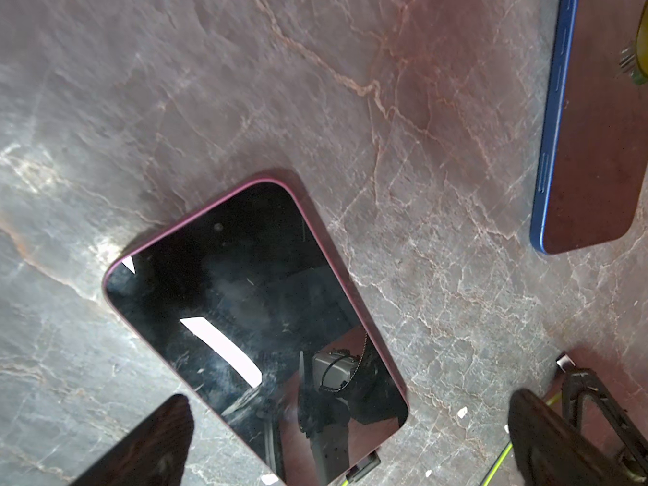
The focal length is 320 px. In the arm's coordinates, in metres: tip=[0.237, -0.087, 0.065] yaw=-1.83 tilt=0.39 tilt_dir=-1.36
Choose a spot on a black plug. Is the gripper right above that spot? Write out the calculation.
Black plug: pixel (363, 467)
Where the gripper would land: (313, 318)
Error right in the image ≈ 0.025 m
Error up in the image ≈ -0.096 m
Image right, in the arm's axes = (cos(yaw), sin(yaw)) = (cos(-1.83), sin(-1.83)) = (-0.256, -0.967)
Image up, in the arm's axes = (-sin(yaw), cos(yaw)) = (0.967, -0.256)
Move = error right × image right + error up × image up = 0.025 × (-0.256, -0.967) + (-0.096) × (0.967, -0.256) = (-0.099, 0.000) m
Goal = tip + move = (0.237, -0.087) + (-0.099, 0.000) = (0.138, -0.087) m
Distance to move = √((-0.099)² + 0.000²) = 0.099 m
Lined up (within 0.02 m)? 0.099 ≥ 0.02, so no
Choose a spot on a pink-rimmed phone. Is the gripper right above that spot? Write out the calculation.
Pink-rimmed phone: pixel (253, 318)
Where the gripper would land: (313, 318)
Error right in the image ≈ -0.024 m
Error up in the image ≈ 0.004 m
Image right, in the arm's axes = (cos(yaw), sin(yaw)) = (cos(-1.83), sin(-1.83)) = (-0.256, -0.967)
Image up, in the arm's axes = (-sin(yaw), cos(yaw)) = (0.967, -0.256)
Move = error right × image right + error up × image up = -0.024 × (-0.256, -0.967) + 0.004 × (0.967, -0.256) = (0.010, 0.022) m
Goal = tip + move = (0.237, -0.087) + (0.010, 0.022) = (0.247, -0.065) m
Distance to move = √(0.010² + 0.022²) = 0.024 m
Lined up (within 0.02 m)? 0.024 ≥ 0.02, so no
